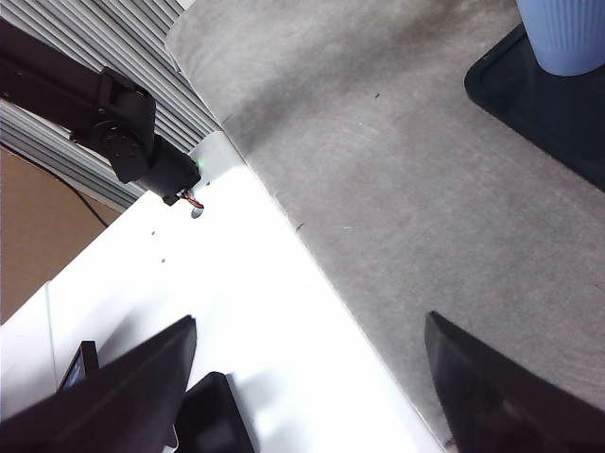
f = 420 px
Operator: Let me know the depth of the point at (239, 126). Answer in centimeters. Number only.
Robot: 52.4
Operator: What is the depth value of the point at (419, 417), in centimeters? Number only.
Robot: 28.8
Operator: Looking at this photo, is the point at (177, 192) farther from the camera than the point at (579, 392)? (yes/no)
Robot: Yes
